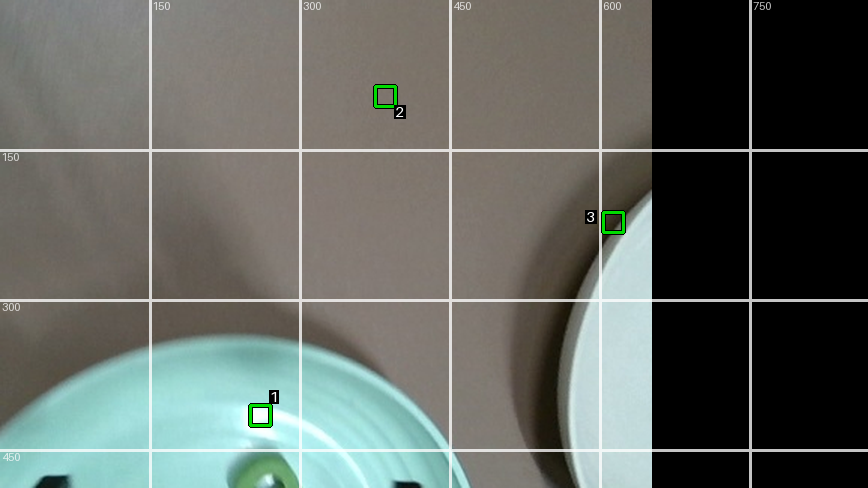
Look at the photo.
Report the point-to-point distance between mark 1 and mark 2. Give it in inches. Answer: ~5.0 inches.
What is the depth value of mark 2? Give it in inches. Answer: ~8.9 inches.
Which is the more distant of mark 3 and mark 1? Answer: Mark 3.
